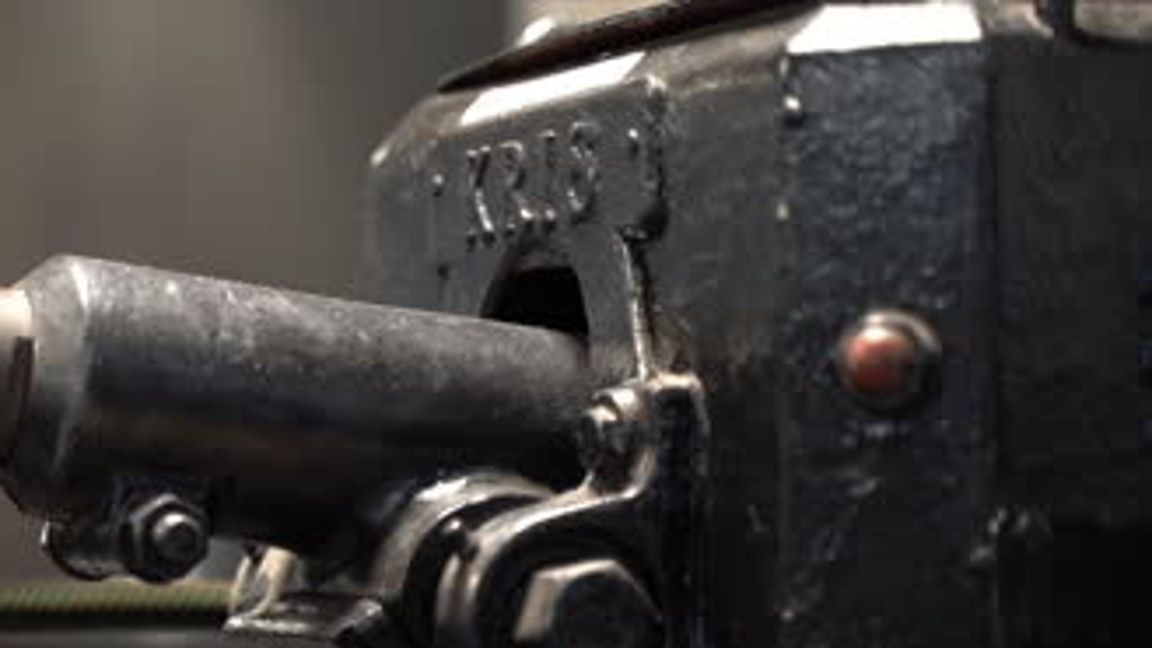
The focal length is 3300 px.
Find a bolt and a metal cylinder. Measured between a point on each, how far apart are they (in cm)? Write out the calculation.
Bolt: pixel (590, 625), depth: about 68.9 cm
Metal cylinder: pixel (274, 404), depth: about 70.1 cm
Difference across the image: about 8.1 cm
Depth difference = 70.1 - 68.9 = 1.2 cm
Straight-line distance = sqrt(difference across the image^2 + depth difference^2) = sqrt(8.1^2 + 1.2^2) = 8.2 cm
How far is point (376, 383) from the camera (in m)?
0.71
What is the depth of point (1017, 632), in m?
0.67
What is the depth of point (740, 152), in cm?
69.4
